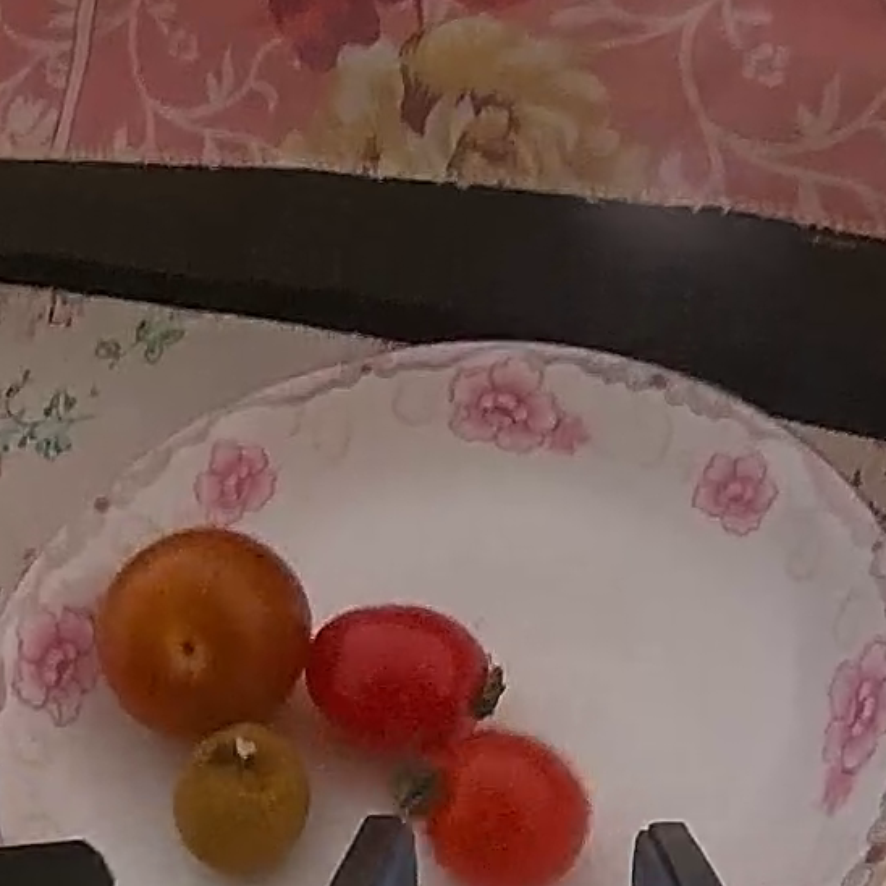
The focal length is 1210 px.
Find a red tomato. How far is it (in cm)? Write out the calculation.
Position in the image: (396, 676)
Endpoints: (329, 725), (463, 626)
Size in pixels = sqrt((463 - 329)^2 + (725 - 626)^2) = 167 px
Actual size ≈ 3.1 cm
Depth = focal length * actual size / size in pixels = 1210 * 3.1 / 167 = 22.5 cm
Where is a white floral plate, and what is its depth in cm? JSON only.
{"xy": [692, 610], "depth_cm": 24.8}
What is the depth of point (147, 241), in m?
0.347
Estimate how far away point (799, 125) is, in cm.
25.3
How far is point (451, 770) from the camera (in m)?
0.208
